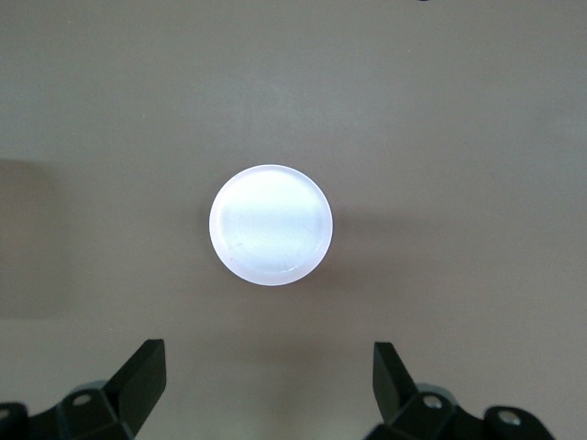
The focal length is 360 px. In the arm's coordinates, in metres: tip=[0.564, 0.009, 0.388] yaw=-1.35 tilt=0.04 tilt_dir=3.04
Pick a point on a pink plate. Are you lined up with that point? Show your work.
Pink plate: at (271, 225)
Spot straight below the gripper: (289, 222)
Offset right in the picture ≈ -0.028 m
Offset up in the picture ≈ -0.005 m
Picture right, in the arm's axes = (cos(yaw), sin(yaw)) = (cos(-1.35), sin(-1.35)) = (0.219, -0.976)
Picture up, in the arm's axes = (-sin(yaw), cos(yaw)) = (0.976, 0.219)
Move = offset right × picture right + offset up × picture up = -0.028 × (0.219, -0.976) + (-0.005) × (0.976, 0.219) = (-0.011, 0.026) m
New position = tip + move = (0.564, 0.009) + (-0.011, 0.026) = (0.553, 0.035) m
Distance to move = √((-0.011)² + 0.026²) = 0.028 m
Lined up (within 0.02 m)? 0.028 ≥ 0.02, so no
